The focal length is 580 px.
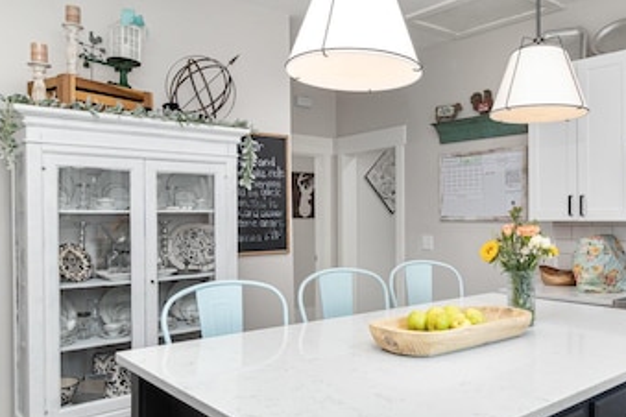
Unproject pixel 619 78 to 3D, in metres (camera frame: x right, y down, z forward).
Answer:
(1.76, -0.74, 3.18)

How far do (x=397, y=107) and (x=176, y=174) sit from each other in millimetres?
2334

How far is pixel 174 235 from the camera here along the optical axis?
3.31 metres

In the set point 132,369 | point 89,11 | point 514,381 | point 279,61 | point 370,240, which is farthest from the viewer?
point 370,240

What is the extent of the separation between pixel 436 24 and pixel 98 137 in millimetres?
2413

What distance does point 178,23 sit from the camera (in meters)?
3.75

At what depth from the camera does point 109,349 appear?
3.14 m

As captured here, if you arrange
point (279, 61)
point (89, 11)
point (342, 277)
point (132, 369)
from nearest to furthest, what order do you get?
point (132, 369) < point (342, 277) < point (89, 11) < point (279, 61)

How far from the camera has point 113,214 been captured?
3.10 meters

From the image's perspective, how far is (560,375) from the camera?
135 centimetres

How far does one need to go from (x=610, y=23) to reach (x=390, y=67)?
2533 mm

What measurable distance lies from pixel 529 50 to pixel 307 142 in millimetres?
3617

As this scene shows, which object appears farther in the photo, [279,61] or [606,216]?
[279,61]

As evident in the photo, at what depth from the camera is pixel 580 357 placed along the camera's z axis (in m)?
1.52

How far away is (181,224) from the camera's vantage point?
3338 mm

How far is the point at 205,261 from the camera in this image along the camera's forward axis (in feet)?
11.0

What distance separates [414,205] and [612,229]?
167 cm

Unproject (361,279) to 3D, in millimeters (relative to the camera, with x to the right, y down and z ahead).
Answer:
(496, 718, 5737)

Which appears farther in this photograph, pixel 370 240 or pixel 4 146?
pixel 370 240

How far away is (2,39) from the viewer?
10.6ft

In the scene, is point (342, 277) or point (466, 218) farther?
point (466, 218)

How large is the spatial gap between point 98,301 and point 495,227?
8.66ft

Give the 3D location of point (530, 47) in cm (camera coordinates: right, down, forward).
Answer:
(77, -56, 199)
